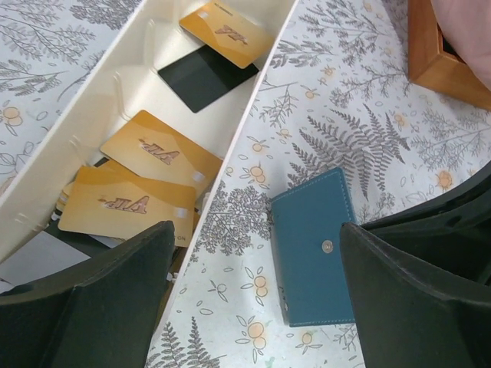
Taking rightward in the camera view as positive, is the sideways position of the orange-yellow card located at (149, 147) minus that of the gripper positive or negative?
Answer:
negative
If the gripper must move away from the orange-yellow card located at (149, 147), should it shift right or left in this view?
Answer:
right
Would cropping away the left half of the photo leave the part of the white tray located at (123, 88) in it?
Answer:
no
